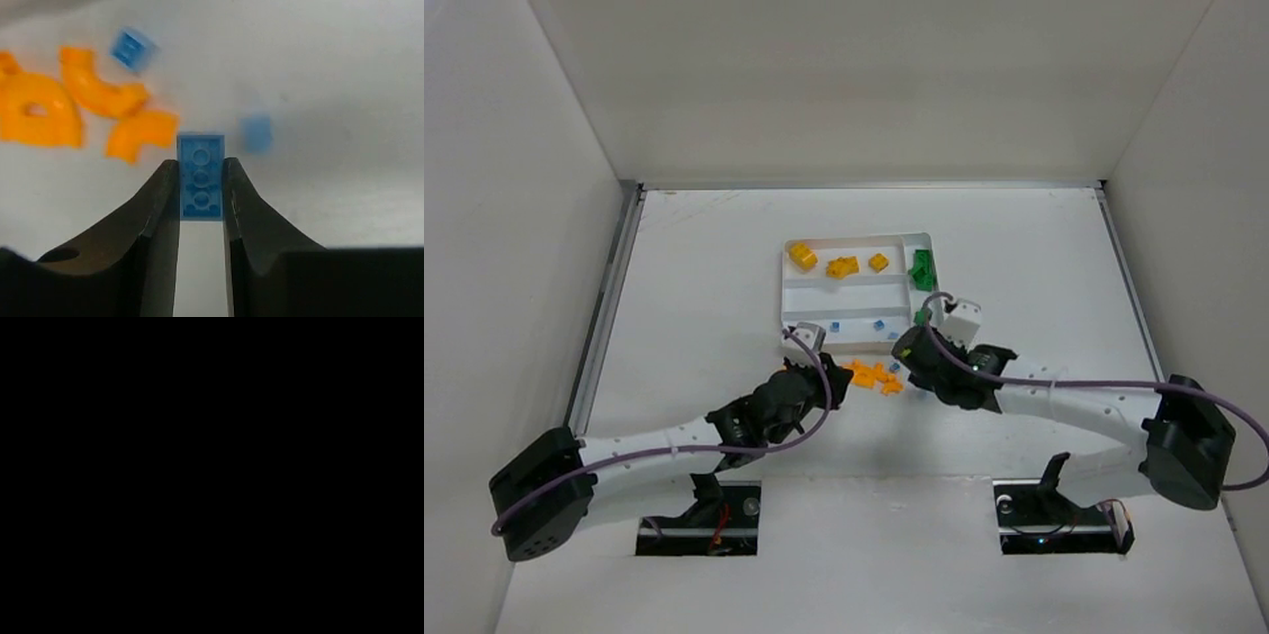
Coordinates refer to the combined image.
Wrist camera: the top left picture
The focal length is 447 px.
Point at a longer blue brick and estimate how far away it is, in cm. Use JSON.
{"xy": [201, 190], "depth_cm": 14.5}
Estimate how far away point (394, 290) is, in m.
0.032
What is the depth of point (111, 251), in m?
0.075
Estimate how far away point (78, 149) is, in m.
0.242
